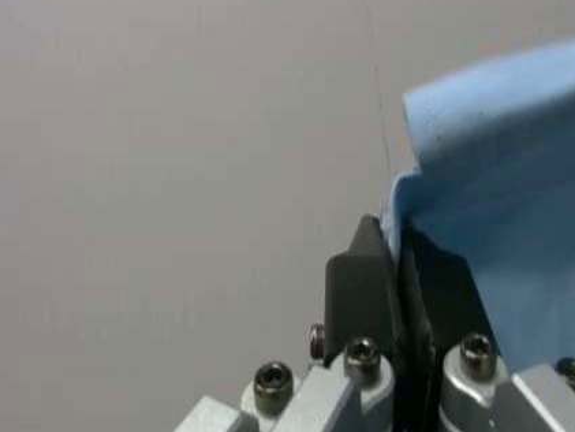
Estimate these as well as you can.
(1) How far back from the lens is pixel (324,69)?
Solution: ~63 cm
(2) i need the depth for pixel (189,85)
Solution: ~63 cm
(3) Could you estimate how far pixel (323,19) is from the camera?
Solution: ~64 cm
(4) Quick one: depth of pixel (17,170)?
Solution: ~63 cm
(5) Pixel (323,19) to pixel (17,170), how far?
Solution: ~44 cm
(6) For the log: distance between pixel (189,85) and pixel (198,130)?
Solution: ~5 cm
